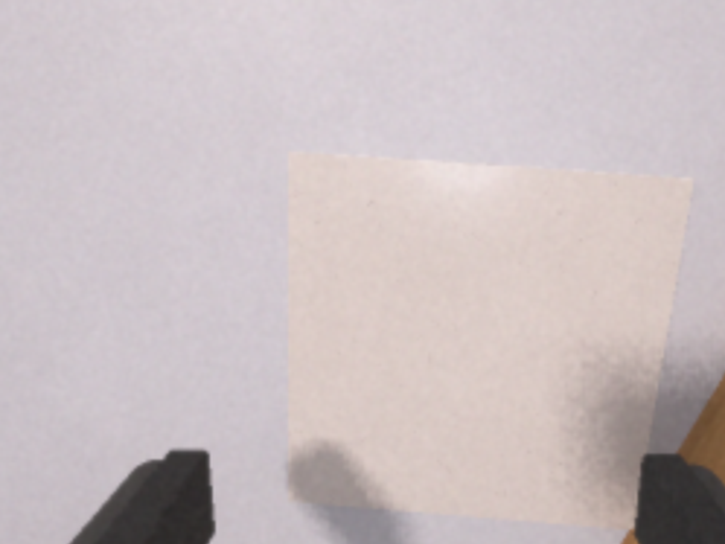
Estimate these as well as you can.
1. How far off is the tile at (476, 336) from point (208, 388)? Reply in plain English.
Roughly 7.0 centimetres in a straight line.
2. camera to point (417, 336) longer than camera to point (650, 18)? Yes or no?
Yes
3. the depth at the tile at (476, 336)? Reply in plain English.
Depth: 15.0 centimetres.
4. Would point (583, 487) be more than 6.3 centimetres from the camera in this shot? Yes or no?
Yes
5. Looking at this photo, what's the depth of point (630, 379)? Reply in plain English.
About 14.6 centimetres from the camera.
